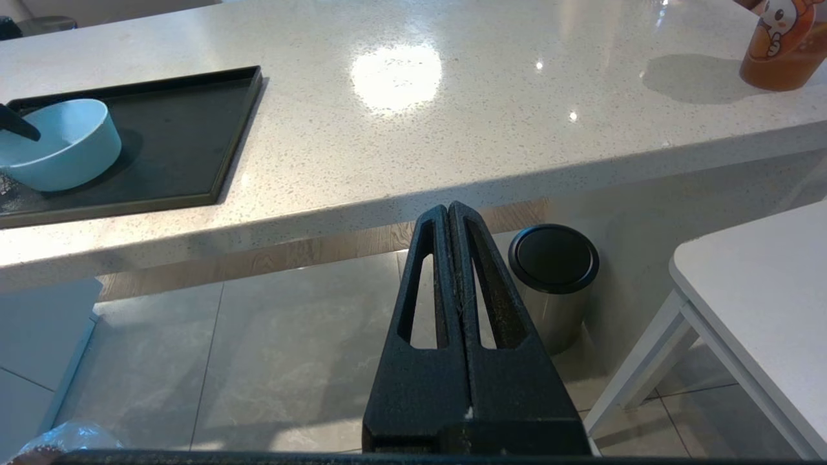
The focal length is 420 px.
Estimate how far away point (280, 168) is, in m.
0.43
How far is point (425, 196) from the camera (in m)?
0.39
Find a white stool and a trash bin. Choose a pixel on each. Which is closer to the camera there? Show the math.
White stool: pixel (747, 272), depth ≈ 43.3 cm
Trash bin: pixel (552, 254), depth ≈ 96.6 cm
Depths: 43.3 < 96.6
Answer: white stool
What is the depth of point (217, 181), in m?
0.41
